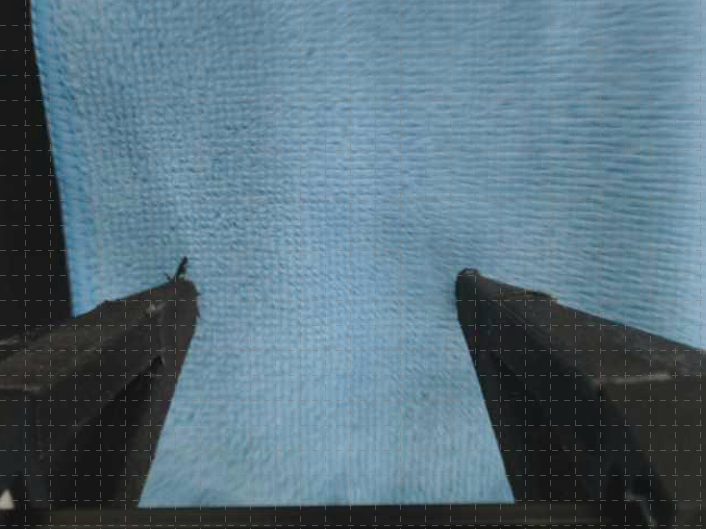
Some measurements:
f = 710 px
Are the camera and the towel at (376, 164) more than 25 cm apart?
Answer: no
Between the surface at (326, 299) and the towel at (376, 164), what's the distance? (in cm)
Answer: around 3.3 cm
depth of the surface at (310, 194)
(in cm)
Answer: around 16.2 cm
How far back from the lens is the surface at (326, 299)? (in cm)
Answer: around 16.6 cm
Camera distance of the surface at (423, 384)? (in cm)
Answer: around 16.9 cm
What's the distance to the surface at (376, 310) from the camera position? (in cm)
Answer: around 16.6 cm
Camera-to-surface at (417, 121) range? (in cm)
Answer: around 15.8 cm
